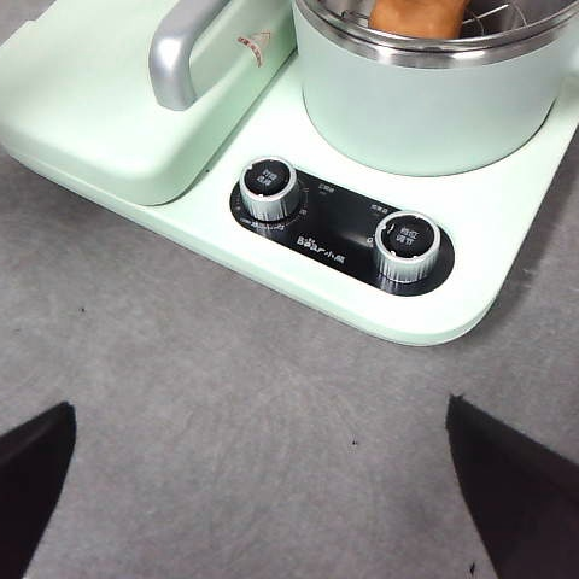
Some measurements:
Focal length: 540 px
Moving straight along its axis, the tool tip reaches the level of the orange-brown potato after 20 cm.
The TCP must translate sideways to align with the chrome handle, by 5 cm left.
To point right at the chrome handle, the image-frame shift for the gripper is up.
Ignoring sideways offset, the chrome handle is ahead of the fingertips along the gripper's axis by 22 cm.
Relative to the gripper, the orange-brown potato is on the right.
